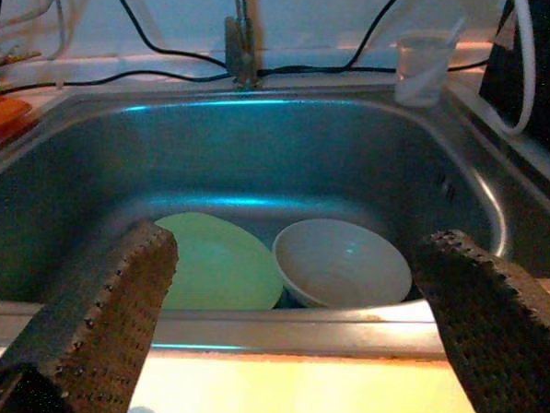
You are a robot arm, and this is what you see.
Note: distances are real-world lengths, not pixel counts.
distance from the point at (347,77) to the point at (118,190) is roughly 37.1 centimetres
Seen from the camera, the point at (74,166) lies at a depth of 47.0 centimetres.
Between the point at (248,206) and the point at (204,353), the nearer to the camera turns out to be the point at (204,353).
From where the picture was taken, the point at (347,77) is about 53.8 centimetres away.
